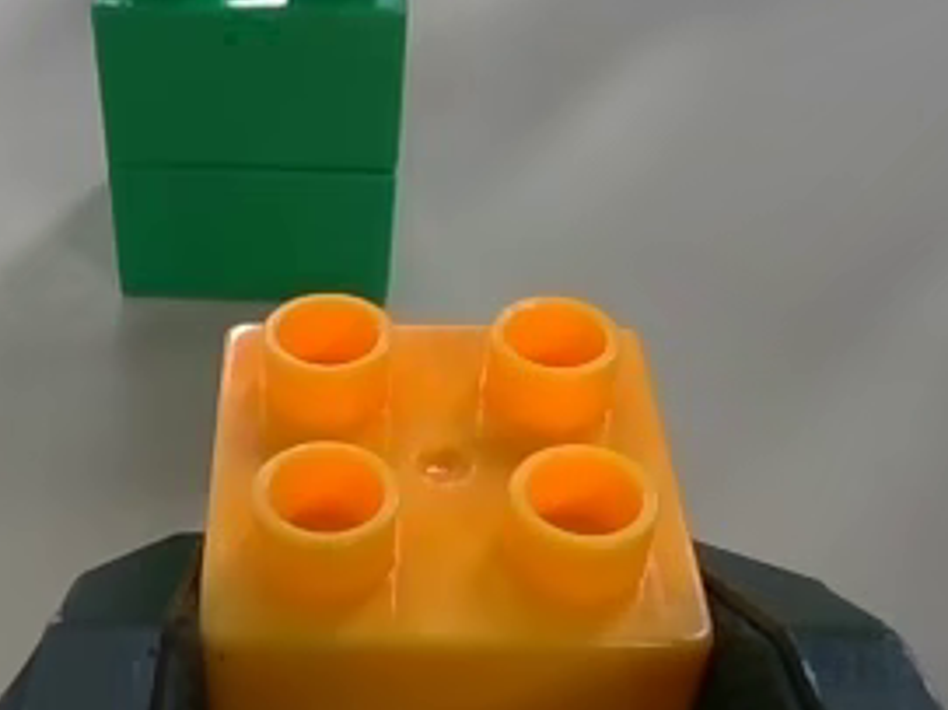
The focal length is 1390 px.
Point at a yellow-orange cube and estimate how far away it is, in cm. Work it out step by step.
Location: (456, 606)
Opposite edges: (200, 617), (707, 625)
Apparent size = sqrt((707 - 200)^2 + (625 - 617)^2) = 507 px
True size: about 3.0 cm
Depth = focal length * true size / apparent size = 1390 * 3.0 / 507 = 8.2 cm
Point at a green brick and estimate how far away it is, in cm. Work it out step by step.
Location: (215, 232)
Opposite edges: (115, 230), (391, 238)
Apparent size = sqrt((391 - 115)^2 + (238 - 230)^2) = 276 px
True size: about 3.1 cm
Depth = focal length * true size / apparent size = 1390 * 3.1 / 276 = 15.6 cm
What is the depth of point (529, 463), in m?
0.085
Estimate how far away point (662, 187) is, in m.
0.175
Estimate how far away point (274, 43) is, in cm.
14.0
